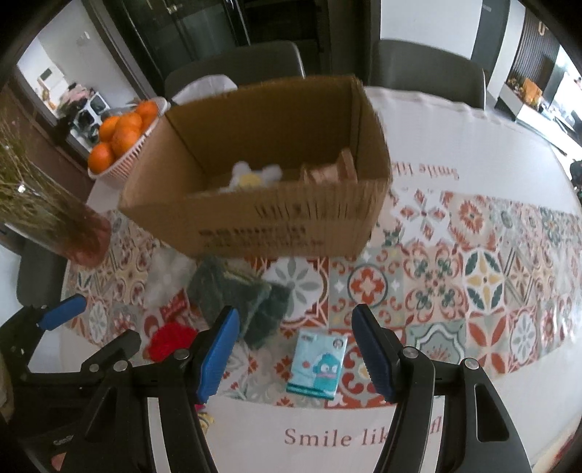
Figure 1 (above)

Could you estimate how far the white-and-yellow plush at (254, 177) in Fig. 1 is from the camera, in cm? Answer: 24.8 cm.
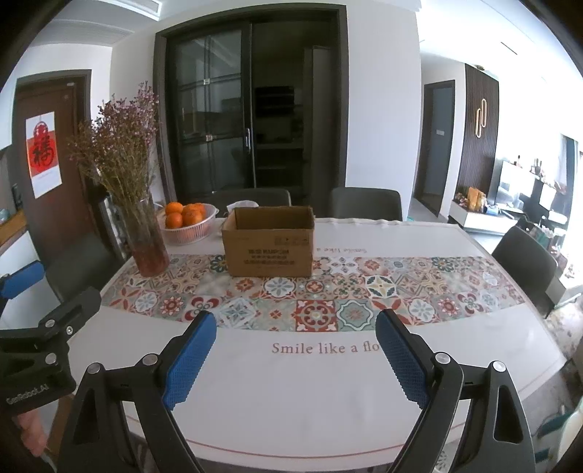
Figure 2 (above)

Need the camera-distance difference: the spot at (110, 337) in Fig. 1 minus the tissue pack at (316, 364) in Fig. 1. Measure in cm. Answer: 6.6 cm.
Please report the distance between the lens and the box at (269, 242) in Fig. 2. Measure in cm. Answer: 54.9 cm.
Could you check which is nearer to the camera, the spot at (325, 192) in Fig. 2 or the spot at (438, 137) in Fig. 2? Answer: The spot at (325, 192) in Fig. 2.
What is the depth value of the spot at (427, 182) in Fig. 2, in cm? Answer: 315.6 cm.
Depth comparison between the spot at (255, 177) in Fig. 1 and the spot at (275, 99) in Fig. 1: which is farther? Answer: The spot at (255, 177) in Fig. 1.
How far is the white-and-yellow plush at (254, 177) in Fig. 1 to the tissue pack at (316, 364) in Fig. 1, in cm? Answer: 21.5 cm.
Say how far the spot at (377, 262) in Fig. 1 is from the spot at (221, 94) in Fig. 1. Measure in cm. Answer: 26.9 cm.
